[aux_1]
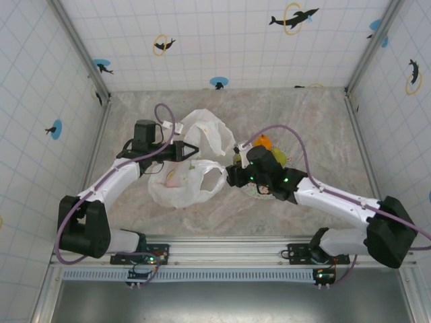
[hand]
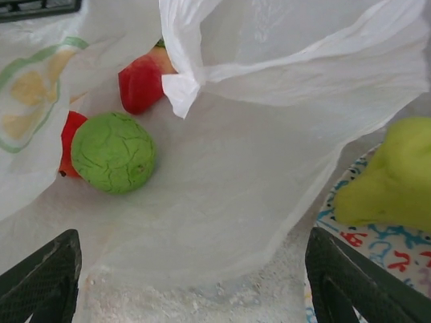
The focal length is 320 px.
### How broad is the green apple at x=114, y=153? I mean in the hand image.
7.1 centimeters

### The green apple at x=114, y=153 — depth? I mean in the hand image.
24.4 centimeters

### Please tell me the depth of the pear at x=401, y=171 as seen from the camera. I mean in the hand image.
16.7 centimeters

